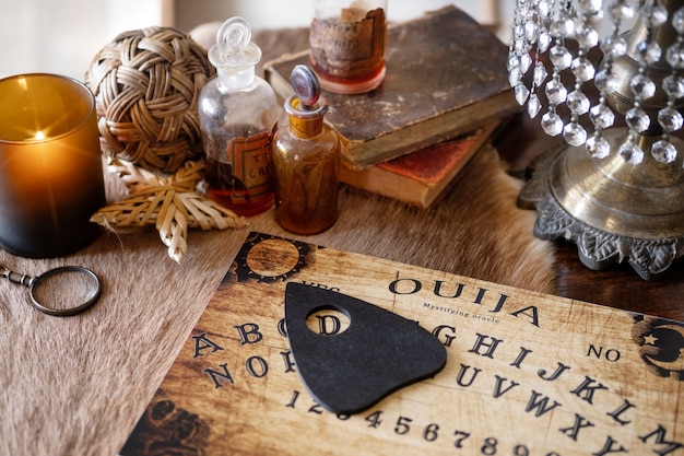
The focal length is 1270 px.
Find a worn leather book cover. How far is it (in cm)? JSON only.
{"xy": [417, 88], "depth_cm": 110.8}
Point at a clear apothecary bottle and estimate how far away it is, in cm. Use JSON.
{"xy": [238, 123], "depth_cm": 102.7}
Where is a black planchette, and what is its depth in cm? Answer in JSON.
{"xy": [356, 350], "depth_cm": 91.8}
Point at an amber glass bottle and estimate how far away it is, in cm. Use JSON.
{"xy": [306, 162], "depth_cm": 100.5}
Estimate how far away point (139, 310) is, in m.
0.976
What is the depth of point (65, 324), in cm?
95.9
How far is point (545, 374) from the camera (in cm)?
91.4
